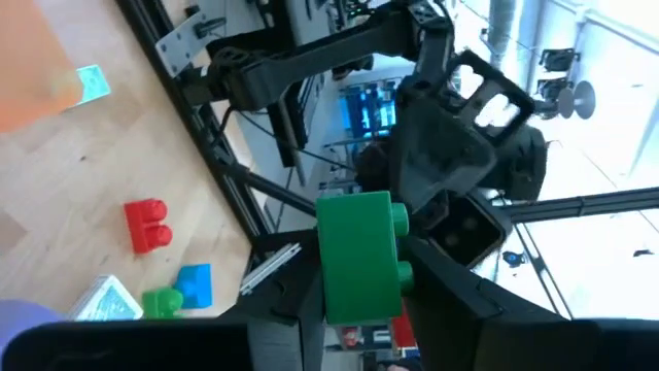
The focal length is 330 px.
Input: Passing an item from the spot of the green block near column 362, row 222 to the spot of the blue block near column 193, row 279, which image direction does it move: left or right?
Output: Left
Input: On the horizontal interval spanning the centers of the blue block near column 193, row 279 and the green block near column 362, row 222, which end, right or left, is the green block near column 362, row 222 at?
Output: Right
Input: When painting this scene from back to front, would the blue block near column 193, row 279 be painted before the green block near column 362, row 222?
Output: Yes
